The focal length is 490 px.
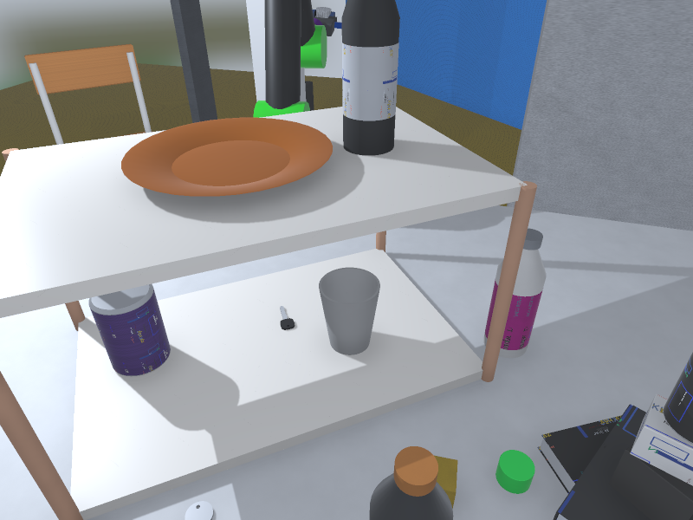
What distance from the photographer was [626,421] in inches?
21.30

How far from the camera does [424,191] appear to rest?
1.587ft

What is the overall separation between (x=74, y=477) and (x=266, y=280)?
1.243 ft

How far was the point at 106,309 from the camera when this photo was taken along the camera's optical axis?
57.2 centimetres

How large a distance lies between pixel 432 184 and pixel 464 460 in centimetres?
30.6

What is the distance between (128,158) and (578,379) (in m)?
0.60

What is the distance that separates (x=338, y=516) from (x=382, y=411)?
0.446 feet

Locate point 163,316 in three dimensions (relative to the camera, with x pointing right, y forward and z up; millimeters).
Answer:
(-271, 730, -84)

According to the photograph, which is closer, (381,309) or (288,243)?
(288,243)

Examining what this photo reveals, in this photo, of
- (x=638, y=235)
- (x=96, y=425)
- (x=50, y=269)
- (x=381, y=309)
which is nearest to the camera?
(x=50, y=269)

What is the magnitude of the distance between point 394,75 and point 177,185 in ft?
0.83

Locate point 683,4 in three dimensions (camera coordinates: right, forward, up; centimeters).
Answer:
(112.0, 164.2, 84.7)

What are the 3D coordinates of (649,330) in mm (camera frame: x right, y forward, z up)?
(441, 720, -103)

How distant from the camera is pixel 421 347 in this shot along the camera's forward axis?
0.67 metres

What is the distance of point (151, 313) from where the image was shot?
60.3 centimetres

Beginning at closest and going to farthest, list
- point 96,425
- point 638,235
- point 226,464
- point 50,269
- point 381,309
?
point 50,269, point 226,464, point 96,425, point 381,309, point 638,235

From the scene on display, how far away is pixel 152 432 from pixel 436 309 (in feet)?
1.36

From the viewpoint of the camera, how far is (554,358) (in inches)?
26.60

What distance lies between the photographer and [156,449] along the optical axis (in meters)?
0.54

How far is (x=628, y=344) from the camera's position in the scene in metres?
0.70

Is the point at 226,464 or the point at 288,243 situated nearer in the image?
the point at 288,243

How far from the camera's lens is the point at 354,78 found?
0.52m

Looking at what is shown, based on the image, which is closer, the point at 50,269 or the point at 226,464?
the point at 50,269
